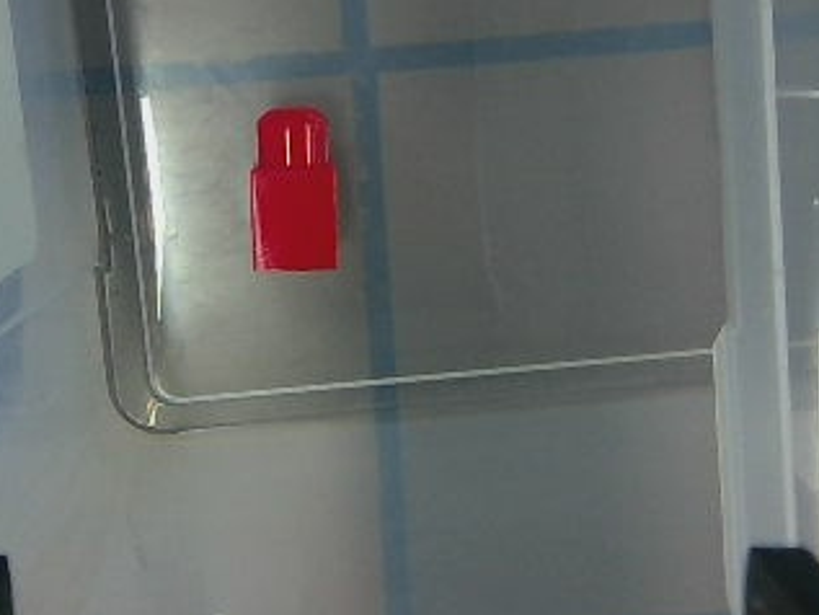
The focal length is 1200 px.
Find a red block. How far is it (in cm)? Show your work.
Pixel: (290, 187)
Opposite edges: (294, 109), (294, 270)
Apparent size = 270 - 109 = 161 px
Actual size ≈ 5.8 cm
Distance = focal length · actual size / apparent size = 1200 · 5.8 / 161 = 43.2 cm
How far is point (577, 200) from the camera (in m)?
0.461
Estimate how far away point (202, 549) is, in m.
0.480
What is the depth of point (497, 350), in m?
0.469
